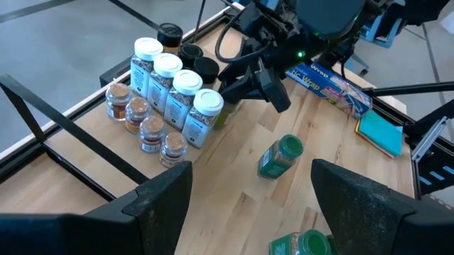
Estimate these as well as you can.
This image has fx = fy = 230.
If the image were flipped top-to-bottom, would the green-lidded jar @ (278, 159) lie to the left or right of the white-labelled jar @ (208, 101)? right
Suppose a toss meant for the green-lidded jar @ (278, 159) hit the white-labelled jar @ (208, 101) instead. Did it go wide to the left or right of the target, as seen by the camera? left
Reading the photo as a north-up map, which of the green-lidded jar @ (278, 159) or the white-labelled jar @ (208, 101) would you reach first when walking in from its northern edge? the white-labelled jar
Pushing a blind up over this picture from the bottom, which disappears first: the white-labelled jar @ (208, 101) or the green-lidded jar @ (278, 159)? the green-lidded jar
